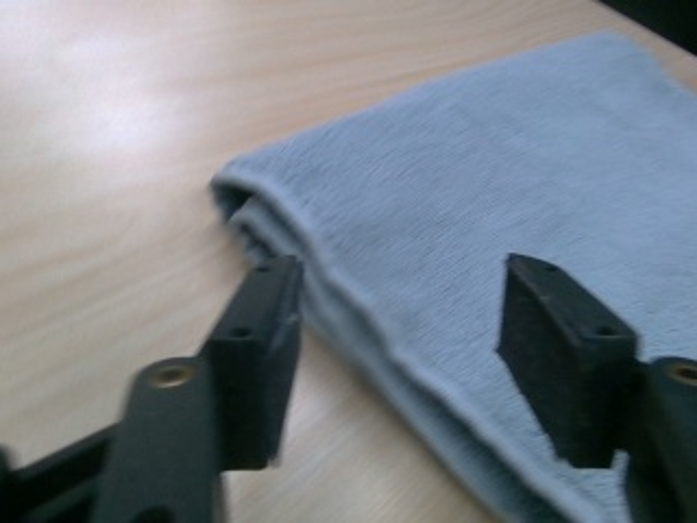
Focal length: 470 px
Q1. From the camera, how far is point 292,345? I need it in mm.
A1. It's 88 millimetres away.

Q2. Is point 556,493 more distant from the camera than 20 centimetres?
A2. no

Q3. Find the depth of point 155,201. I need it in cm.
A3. 19.7 centimetres, roughly.

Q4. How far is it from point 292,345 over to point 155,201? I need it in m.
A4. Close to 0.136 metres.

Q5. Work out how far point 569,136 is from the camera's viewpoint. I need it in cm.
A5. Somewhere near 29.7 centimetres.

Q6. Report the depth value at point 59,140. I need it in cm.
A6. 20.6 centimetres from the camera.

